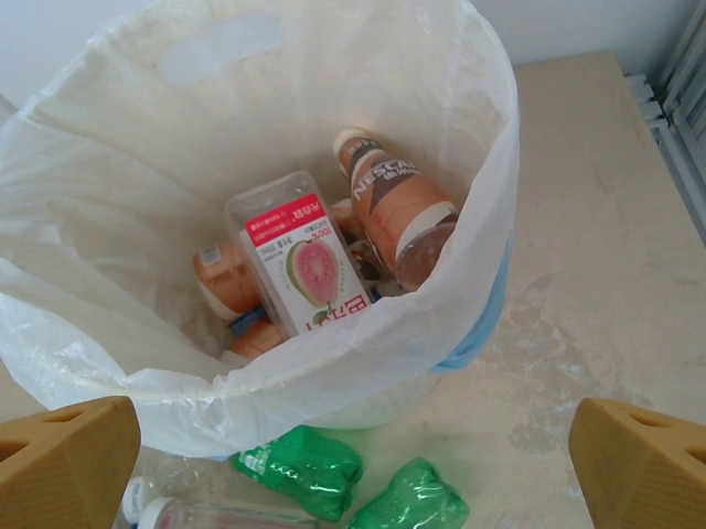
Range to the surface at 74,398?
About 0.158m.
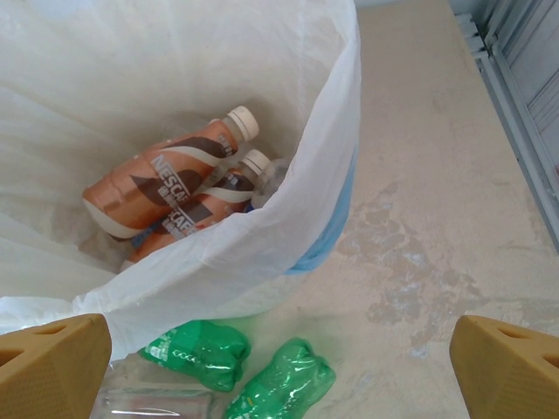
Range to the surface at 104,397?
About 0.355m.
